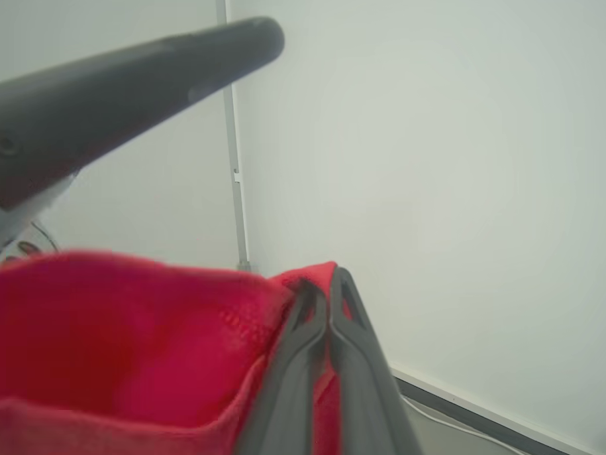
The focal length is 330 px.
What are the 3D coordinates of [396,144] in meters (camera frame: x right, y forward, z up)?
(0.185, 0.650, 0.163)

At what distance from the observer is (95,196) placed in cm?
64.1

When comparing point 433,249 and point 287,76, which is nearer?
point 433,249

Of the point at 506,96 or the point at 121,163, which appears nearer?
the point at 506,96

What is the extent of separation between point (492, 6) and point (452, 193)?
0.966 ft

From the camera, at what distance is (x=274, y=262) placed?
97.8 centimetres

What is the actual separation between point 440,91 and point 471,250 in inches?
11.50

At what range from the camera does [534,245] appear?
52.6cm

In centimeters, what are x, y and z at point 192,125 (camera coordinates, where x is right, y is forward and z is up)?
(-25.1, 77.4, 23.0)

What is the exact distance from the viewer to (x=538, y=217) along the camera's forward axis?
0.514 metres

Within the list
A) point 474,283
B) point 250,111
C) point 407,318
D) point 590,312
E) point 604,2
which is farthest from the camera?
point 250,111

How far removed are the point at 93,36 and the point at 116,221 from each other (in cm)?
32.7

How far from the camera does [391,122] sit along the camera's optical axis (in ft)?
2.119

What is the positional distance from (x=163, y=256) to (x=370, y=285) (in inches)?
19.17

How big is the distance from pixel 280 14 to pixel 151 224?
1.736 ft

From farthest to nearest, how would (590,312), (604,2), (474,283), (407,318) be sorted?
(407,318), (474,283), (590,312), (604,2)

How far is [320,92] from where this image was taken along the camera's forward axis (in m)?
0.737

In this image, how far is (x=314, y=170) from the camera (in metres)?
0.798

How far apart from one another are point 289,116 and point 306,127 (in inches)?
2.20

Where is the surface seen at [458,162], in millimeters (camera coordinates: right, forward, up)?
(280, 580, 117)

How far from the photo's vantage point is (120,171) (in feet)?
2.201

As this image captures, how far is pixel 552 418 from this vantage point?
0.561m

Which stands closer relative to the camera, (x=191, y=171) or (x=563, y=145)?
(x=563, y=145)
